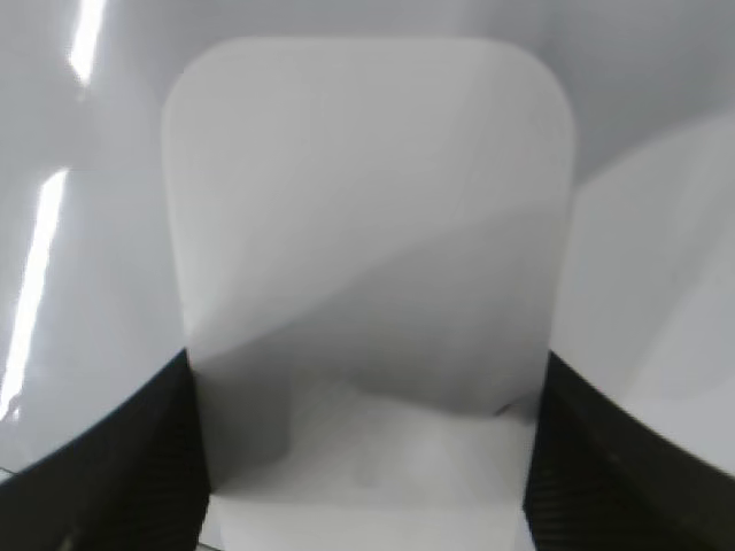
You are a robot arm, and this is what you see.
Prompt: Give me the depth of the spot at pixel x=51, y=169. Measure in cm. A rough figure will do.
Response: 18 centimeters

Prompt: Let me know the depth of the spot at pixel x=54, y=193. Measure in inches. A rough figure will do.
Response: 7 inches

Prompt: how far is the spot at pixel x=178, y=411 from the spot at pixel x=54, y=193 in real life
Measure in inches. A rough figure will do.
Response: 5 inches

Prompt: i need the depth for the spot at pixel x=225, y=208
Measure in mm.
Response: 86 millimeters

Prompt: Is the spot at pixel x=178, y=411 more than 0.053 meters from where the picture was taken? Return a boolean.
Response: true

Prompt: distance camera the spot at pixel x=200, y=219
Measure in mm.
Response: 87 millimeters

